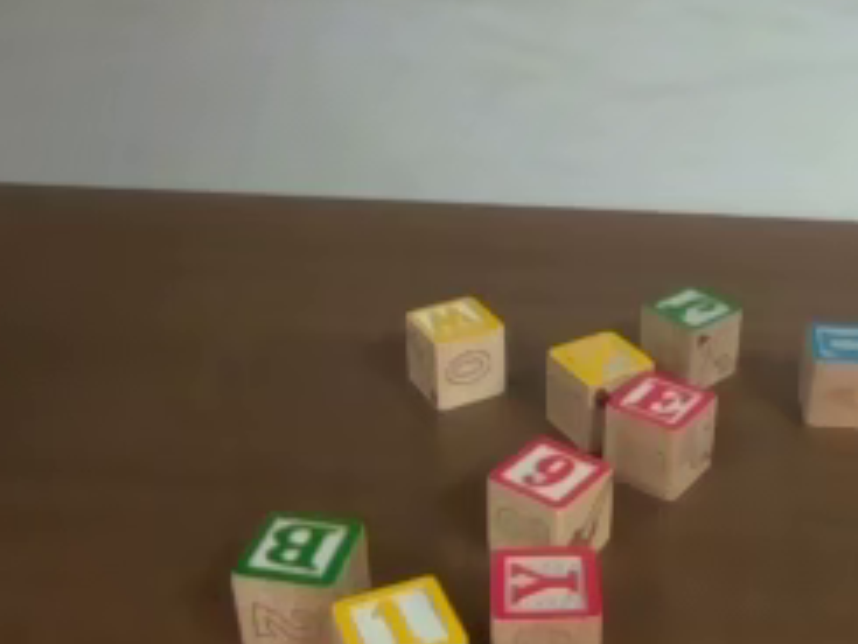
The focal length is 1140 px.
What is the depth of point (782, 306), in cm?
53.6
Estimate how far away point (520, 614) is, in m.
0.31
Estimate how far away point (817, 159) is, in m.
0.61
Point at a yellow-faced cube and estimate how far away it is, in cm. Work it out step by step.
Location: (457, 337)
Edge pixels: (455, 299), (455, 404)
Span in pixels = 404 − 299 = 105 px
Actual span ≈ 4.2 cm
Depth = focal length × actual span / span in pixels = 1140 × 4.2 / 105 = 45.6 cm
